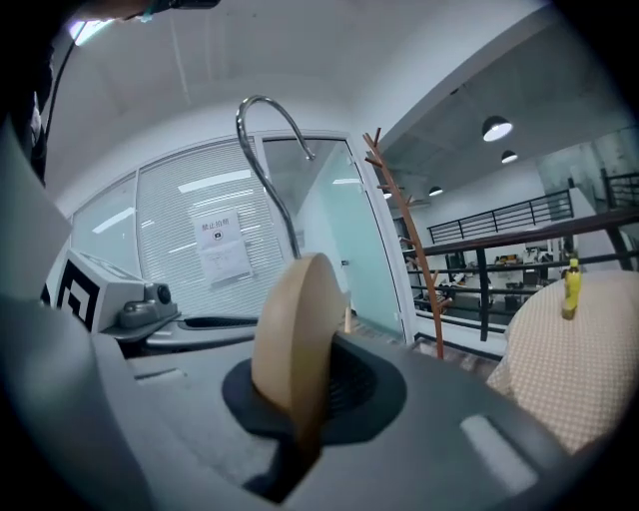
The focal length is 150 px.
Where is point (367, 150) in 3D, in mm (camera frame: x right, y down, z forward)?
(540, -1177, 1465)

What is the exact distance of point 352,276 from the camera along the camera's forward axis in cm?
214.9

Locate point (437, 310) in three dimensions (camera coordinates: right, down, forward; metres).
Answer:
(0.576, 0.279, 0.601)

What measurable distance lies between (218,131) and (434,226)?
28.239 ft

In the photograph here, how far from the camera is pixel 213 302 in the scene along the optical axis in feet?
2.917

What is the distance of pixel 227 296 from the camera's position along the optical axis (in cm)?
92.7

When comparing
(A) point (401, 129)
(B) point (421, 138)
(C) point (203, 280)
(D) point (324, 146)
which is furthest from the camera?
(B) point (421, 138)

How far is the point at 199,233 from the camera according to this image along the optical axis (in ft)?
2.908

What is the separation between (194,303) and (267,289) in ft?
1.771

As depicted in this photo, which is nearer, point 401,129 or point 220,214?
point 220,214

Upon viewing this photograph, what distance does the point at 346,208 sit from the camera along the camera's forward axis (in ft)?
5.980

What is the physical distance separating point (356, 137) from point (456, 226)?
23.145 ft

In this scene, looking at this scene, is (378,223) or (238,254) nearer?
(238,254)

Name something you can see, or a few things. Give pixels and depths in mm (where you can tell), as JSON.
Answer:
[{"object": "black railing", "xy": [483, 289]}, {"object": "steel hook", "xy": [262, 173]}, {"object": "wooden clothes hanger", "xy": [291, 339]}, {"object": "paper notice", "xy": [222, 248], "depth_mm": 933}]

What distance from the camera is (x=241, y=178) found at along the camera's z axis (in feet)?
3.351

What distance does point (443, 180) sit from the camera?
4.804m

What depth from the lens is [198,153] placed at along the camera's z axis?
0.910 meters

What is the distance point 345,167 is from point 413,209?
255.00 inches
